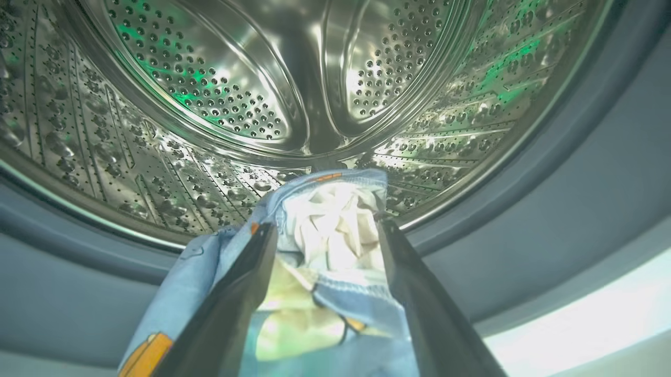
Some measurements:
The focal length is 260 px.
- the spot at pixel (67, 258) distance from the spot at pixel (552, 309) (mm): 236
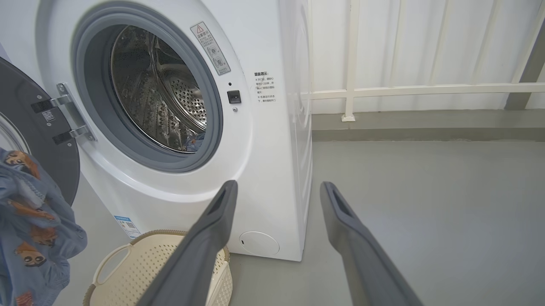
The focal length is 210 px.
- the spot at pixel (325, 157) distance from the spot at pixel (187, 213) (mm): 682
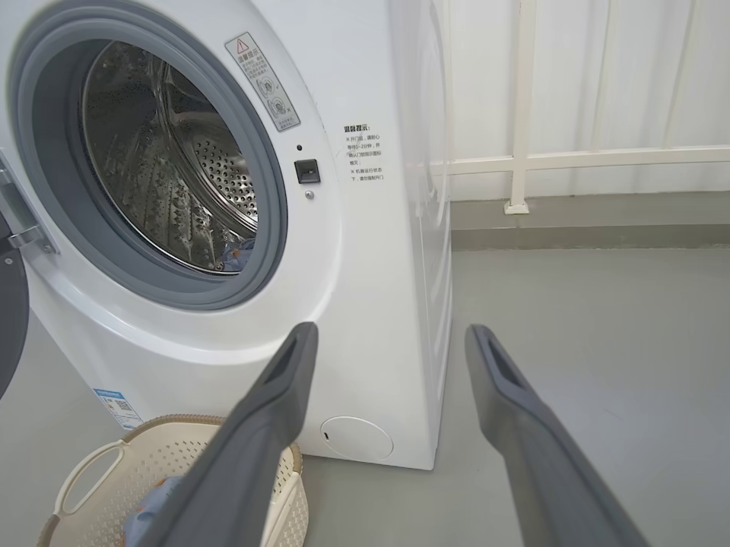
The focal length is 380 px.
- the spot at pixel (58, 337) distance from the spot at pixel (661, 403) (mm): 968
